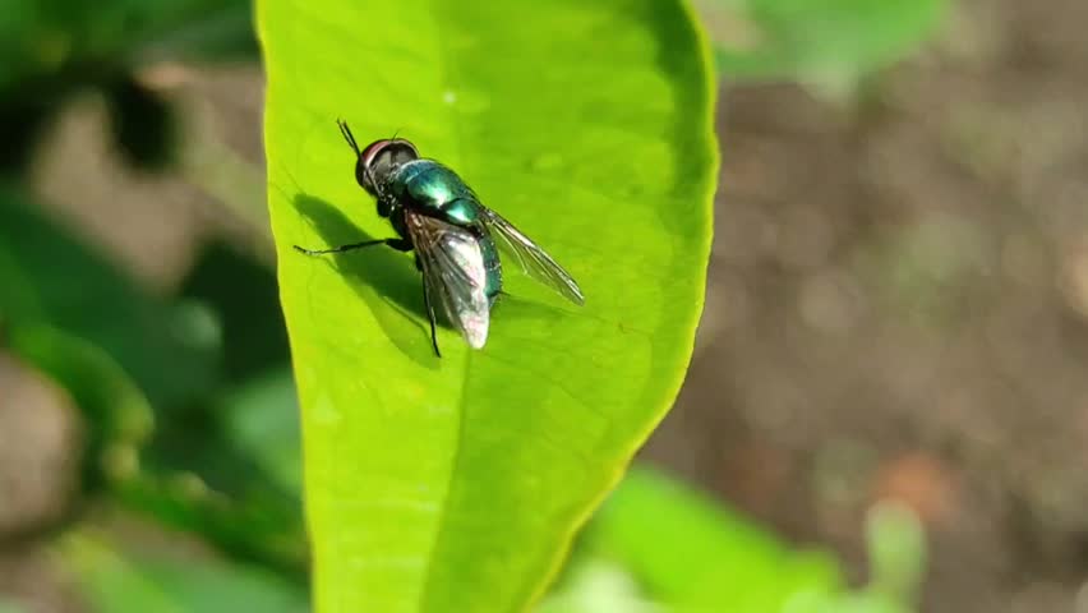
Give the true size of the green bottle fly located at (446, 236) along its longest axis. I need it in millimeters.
12 millimetres.
